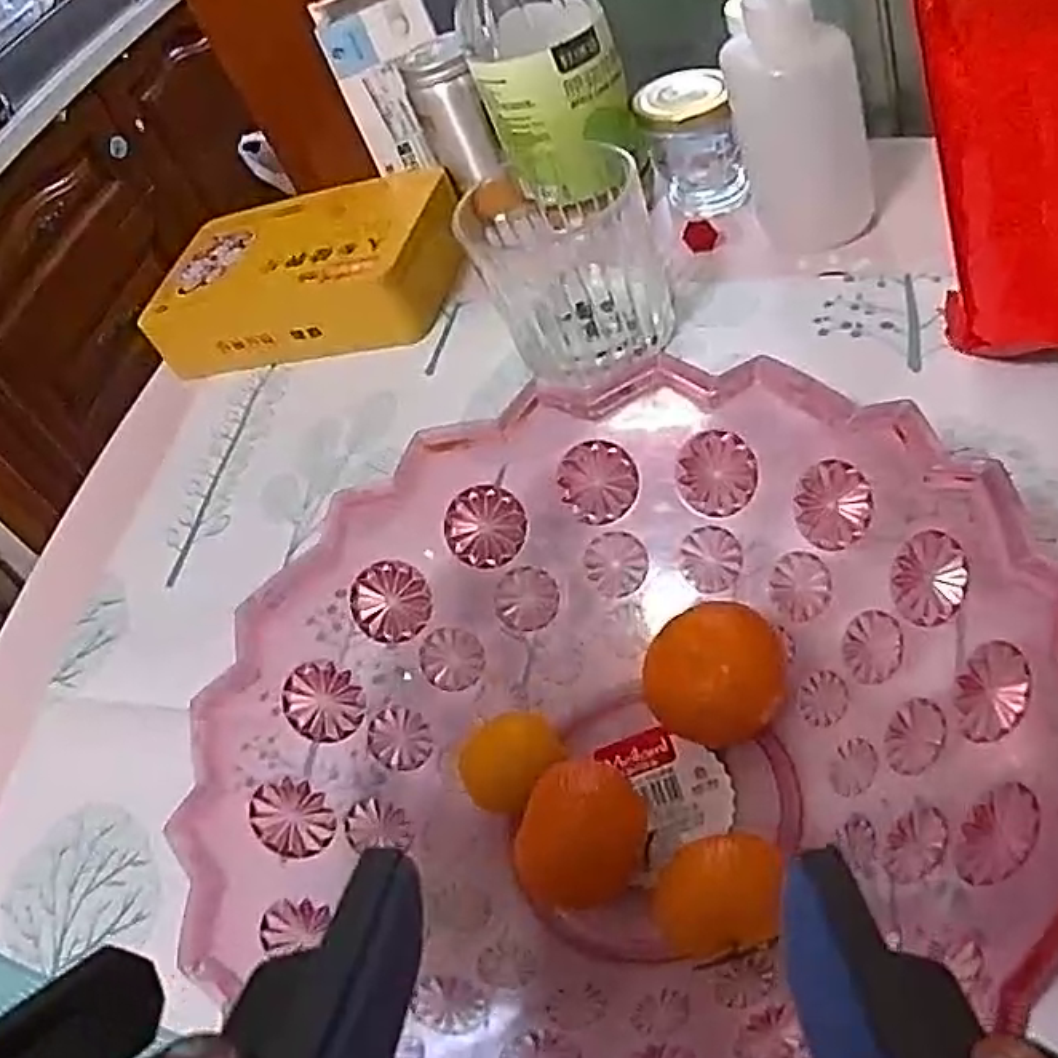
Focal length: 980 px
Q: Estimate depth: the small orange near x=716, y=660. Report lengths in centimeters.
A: Maybe 29.9 centimeters.
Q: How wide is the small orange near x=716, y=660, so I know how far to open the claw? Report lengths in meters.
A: I'd put it at 0.044 meters.
